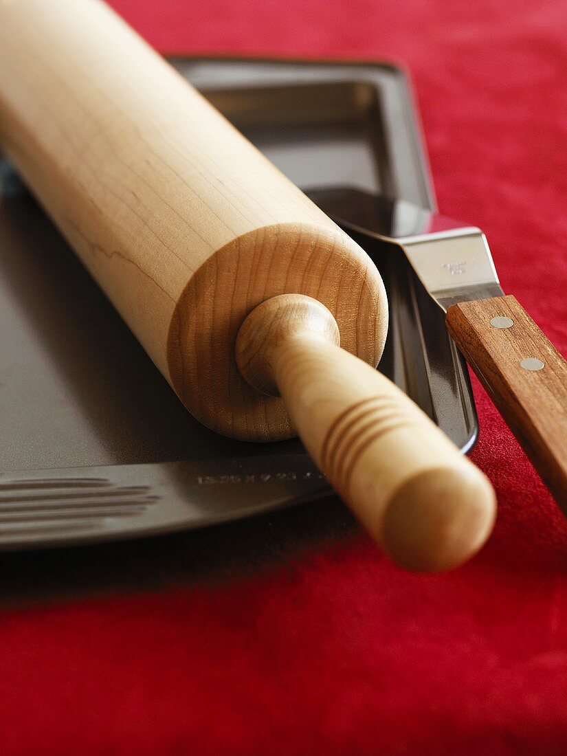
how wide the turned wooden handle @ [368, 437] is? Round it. 0.03 metres, roughly.
